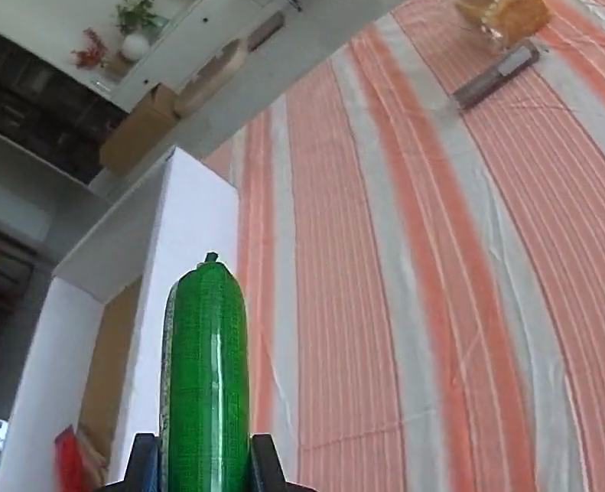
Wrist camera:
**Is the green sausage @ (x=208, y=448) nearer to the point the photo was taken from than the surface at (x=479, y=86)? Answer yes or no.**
yes

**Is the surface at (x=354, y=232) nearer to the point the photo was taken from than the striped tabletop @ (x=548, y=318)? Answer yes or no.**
no

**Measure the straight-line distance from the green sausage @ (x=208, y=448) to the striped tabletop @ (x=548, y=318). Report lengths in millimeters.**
Looks like 227 mm.

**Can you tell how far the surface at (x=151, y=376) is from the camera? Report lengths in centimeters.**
Approximately 33 cm.

